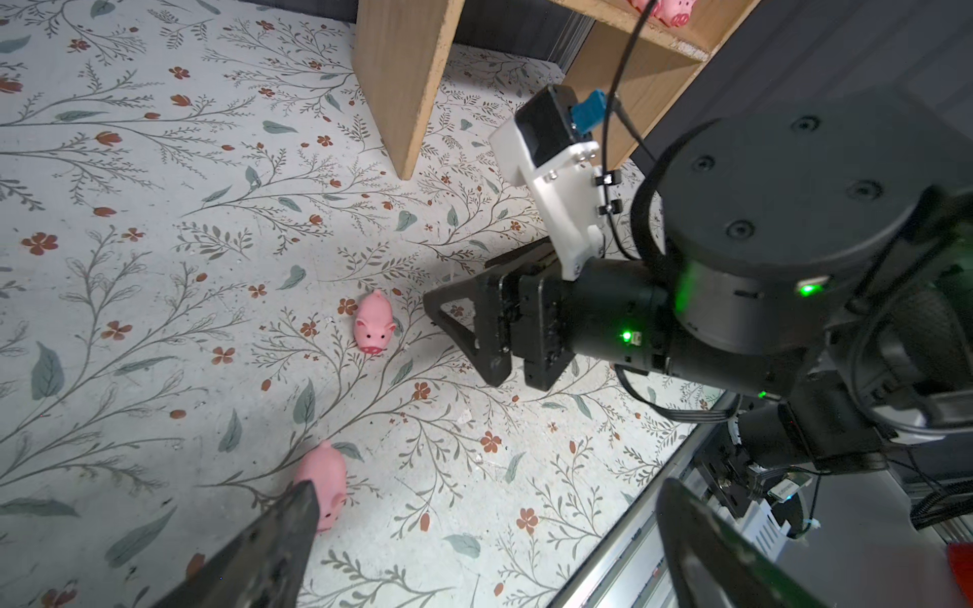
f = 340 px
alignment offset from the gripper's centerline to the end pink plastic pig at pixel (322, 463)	Left 104 mm / down 97 mm.
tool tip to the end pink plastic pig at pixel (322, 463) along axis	94 mm.
